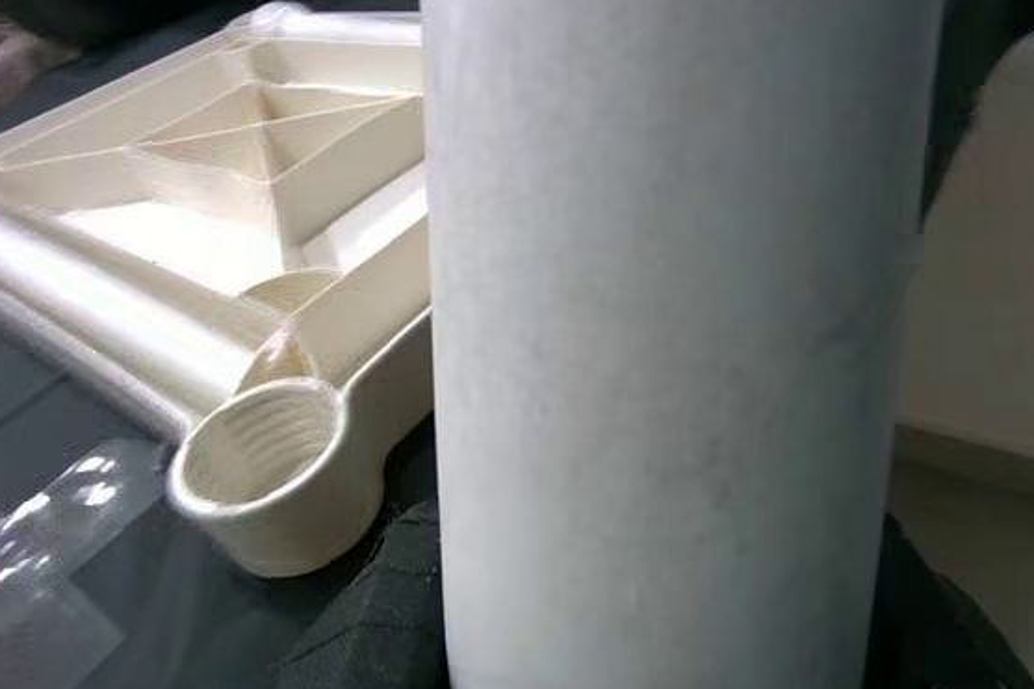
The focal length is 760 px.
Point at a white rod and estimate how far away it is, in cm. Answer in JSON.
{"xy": [676, 151], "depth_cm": 5.0}
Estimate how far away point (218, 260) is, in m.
0.354
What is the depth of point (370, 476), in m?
0.215
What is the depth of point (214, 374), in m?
0.247
